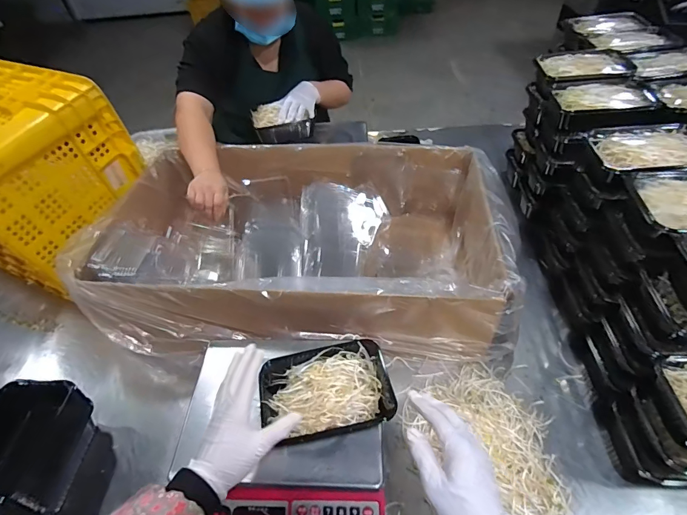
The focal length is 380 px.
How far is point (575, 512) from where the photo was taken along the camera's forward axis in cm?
56.2

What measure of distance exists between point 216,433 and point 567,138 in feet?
2.648

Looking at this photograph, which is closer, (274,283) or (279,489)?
(279,489)

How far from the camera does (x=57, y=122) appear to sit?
69.9 cm

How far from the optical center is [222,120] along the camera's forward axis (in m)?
1.077

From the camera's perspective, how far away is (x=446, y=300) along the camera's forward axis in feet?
1.923

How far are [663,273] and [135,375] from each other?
89.8 cm

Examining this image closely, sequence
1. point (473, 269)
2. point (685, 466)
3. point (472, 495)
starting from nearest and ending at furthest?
point (472, 495) < point (685, 466) < point (473, 269)

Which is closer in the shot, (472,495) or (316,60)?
(472,495)

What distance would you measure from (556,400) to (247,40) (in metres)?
1.079

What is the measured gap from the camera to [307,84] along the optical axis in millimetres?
1076

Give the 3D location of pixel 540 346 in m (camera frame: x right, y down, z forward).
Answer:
(0.382, 0.172, 0.744)

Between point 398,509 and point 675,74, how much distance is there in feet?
3.202

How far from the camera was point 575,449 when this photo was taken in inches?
24.23

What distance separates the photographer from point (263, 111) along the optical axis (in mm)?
1042

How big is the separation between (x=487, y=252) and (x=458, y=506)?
417 mm

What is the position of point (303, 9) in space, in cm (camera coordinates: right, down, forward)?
(-10.5, -64.3, 99.8)

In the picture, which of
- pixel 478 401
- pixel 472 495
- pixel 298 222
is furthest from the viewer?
pixel 298 222

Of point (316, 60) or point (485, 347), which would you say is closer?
point (485, 347)

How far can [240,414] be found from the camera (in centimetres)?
45.2

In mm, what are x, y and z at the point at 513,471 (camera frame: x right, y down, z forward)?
(257, 323, 581)

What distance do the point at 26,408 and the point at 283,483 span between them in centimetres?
42.8

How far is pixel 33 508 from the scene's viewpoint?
530 millimetres
